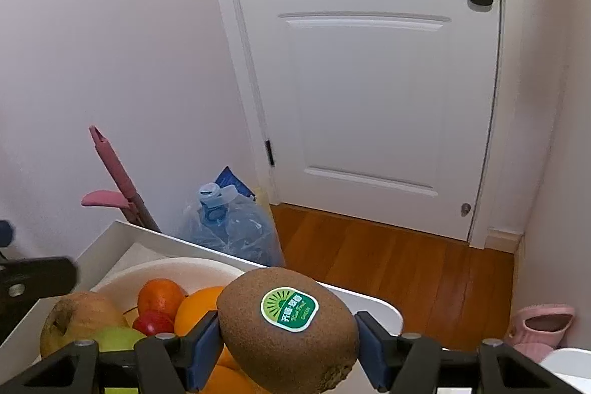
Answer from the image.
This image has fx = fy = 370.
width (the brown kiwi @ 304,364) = 40 mm.
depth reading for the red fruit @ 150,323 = 241 mm.
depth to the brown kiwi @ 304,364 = 110 mm.
